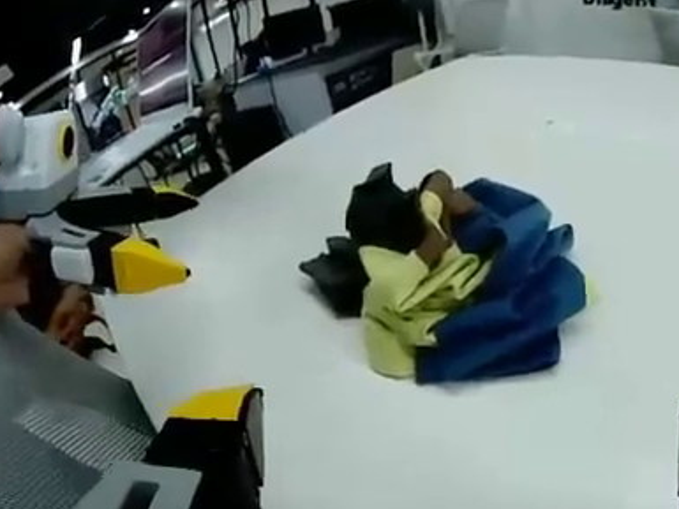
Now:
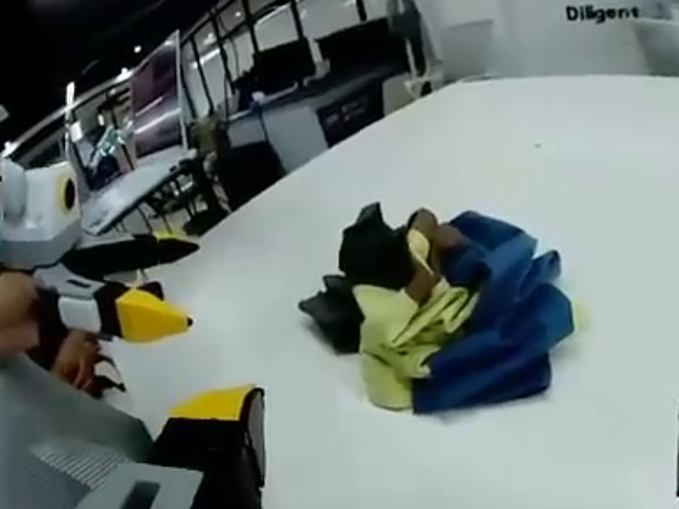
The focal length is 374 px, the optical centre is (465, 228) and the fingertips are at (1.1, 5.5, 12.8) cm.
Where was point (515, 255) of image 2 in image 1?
[529, 226]
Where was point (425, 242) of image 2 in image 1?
[439, 203]
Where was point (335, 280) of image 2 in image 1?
[340, 242]
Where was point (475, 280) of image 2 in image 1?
[488, 247]
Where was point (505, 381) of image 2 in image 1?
[514, 354]
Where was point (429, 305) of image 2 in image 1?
[439, 270]
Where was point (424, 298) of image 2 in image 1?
[434, 262]
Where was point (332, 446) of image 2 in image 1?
[329, 416]
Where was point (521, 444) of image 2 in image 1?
[527, 422]
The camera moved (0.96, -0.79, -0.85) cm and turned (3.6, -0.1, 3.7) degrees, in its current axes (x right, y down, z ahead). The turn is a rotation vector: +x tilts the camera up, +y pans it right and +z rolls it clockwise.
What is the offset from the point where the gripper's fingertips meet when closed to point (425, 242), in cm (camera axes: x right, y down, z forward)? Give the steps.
Same point in image 1: (439, 203)
Lens distortion: small
Corrected for the turn = (439, 203) rotated by (-3.6, 0.1, -3.7) degrees = (439, 228)
Parallax in x = 439 - 425 = 14 px
Pixels from centre = 439 - 465 = -26 px
Depth = (focal length × move right - pixels from centre × move ahead) / parallax = (374 × 0.96 - (-26) × (-0.85)) / 14 = (359.04 - 22.1) / 14 = 336.94 / 14 = 24.1 cm
Right of the camera = (x - centre x) × depth / focal length = (425 - 465) × 24.1 / 374 = -2.6 cm
Down from the camera = (y - centre y) × depth / focal length = (242 - 228) × 24.1 / 374 = 0.9 cm
From the fingertips = (right, down, depth) - fingertips = (-2.6, 0.9, 24.1) - (1.1, 5.5, 12.8) = (-3.7, -4.6, 11.3) cm
Between the fingers? no
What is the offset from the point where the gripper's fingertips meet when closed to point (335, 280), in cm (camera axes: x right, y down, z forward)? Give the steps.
Same point in image 1: (340, 242)
Lens distortion: small
Corrected for the turn = (340, 242) rotated by (-3.6, 0.1, -3.7) degrees = (342, 274)
Parallax in x = 342 - 335 = 7 px, too small to triangulate
Depth by eye ≈ 32.2 cm
Right of the camera ≈ -11.8 cm
Down from the camera ≈ 4.8 cm
From the fingertips = (right, down, depth) - fingertips = (-11.8, 4.8, 32.2) - (1.1, 5.5, 12.8) = (-12.9, -0.7, 19.4) cm
Between the fingers? no
